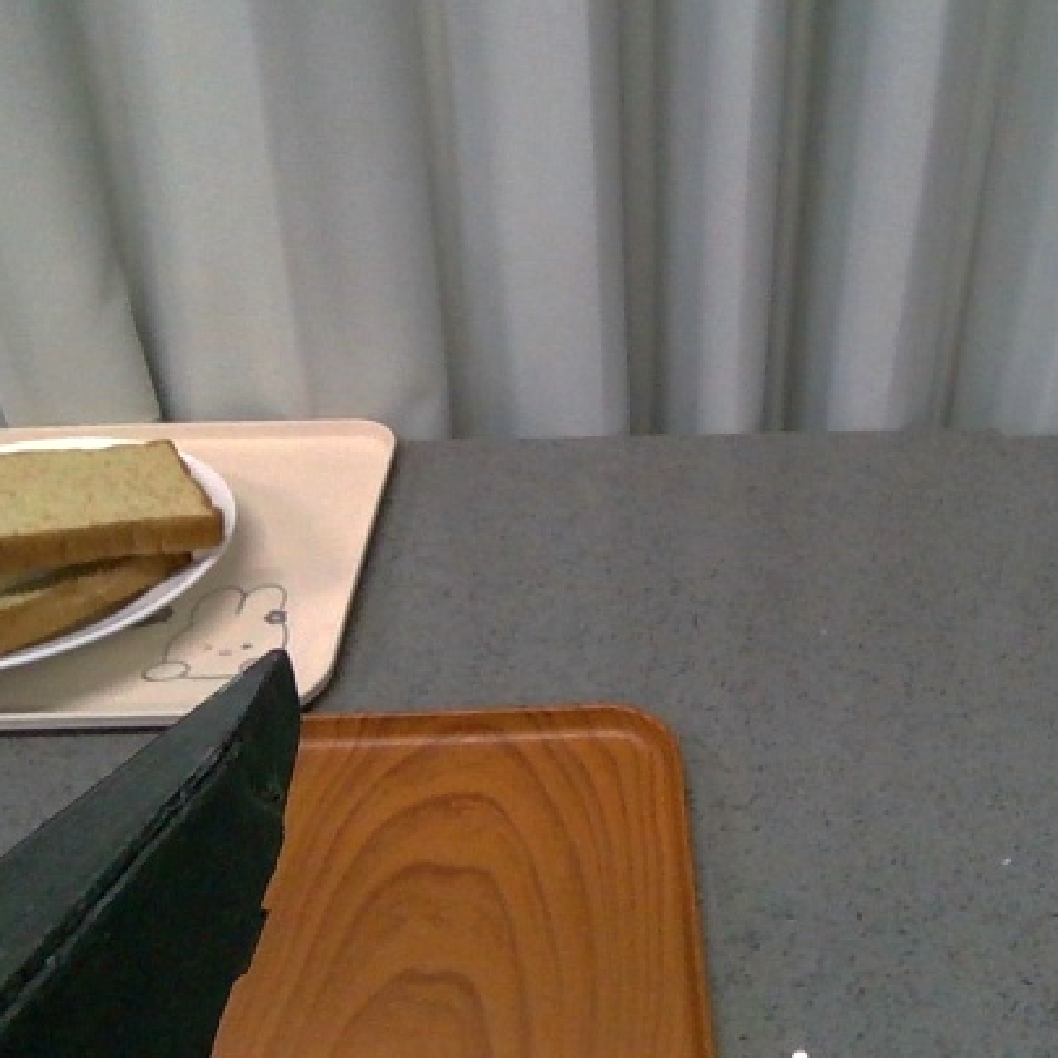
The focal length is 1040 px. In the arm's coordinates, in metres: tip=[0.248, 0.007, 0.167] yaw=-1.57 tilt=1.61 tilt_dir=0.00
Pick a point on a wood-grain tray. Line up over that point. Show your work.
Wood-grain tray: pixel (481, 894)
Going straight down, the gripper lands: below the image
Error right in the image ≈ -0.070 m
Error up in the image ≈ 0.195 m
Image right, in the arm's axes = (cos(yaw), sin(yaw)) = (cos(-1.57), sin(-1.57)) = (0.001, -1.000)
Image up, in the arm's axes = (-sin(yaw), cos(yaw)) = (1.000, 0.001)
Move = error right * image right + error up * image up = -0.070 * (0.001, -1.000) + 0.195 * (1.000, 0.001) = (0.195, 0.070) m
New position = tip + move = (0.248, 0.007) + (0.195, 0.070) = (0.443, 0.077) m
Length of the move = sqrt(0.195^2 + 0.070^2) = 0.207 m
Lined up to begin with (within 0.02 m)? 0.207 >= 0.02, so no
